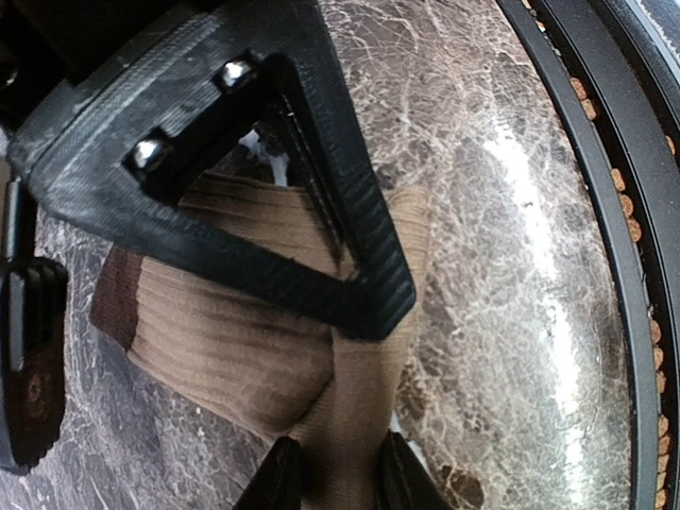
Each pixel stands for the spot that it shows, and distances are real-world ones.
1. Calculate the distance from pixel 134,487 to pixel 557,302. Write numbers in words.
Eight inches
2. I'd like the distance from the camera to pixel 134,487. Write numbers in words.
Five inches
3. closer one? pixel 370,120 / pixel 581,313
Pixel 581,313
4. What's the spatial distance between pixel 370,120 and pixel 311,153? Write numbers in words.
Two inches
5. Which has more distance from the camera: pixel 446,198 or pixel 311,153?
Pixel 446,198
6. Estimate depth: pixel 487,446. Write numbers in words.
Four inches
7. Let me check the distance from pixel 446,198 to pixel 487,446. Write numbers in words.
Three inches
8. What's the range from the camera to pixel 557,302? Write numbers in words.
Four inches
